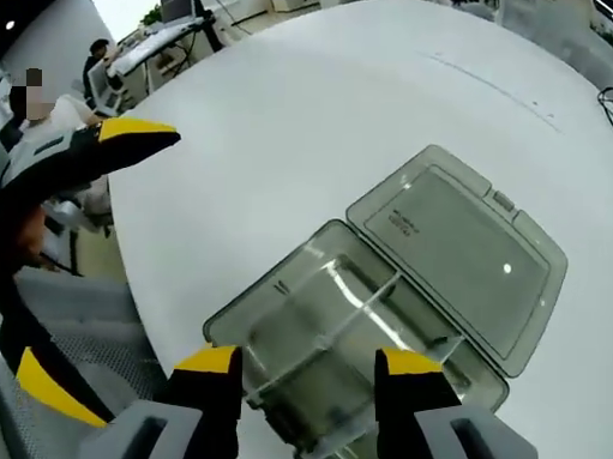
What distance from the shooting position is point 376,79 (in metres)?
0.31

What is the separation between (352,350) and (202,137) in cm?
32.3

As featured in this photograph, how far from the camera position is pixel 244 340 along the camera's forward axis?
0.588 feet

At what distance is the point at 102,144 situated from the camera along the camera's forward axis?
94mm

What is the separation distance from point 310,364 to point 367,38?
56.0 centimetres

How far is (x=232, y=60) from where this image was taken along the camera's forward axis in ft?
1.52

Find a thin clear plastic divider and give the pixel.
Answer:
(343,315)

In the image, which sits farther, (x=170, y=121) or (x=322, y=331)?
(x=170, y=121)

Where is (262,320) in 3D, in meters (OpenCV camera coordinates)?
(-0.034, 0.070, 0.185)

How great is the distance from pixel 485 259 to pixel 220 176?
0.27 metres

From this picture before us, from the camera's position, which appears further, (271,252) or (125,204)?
(125,204)

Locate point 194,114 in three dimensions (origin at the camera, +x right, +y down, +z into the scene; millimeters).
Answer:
(-186, -193, 364)

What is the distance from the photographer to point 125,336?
20.7 cm

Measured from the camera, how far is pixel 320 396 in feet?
0.49

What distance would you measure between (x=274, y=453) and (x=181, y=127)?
0.44m

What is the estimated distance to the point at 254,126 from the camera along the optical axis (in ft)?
1.00

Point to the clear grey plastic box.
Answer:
(238, 318)

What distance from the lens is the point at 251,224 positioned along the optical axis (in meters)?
0.23

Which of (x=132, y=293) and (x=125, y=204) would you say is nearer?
(x=132, y=293)
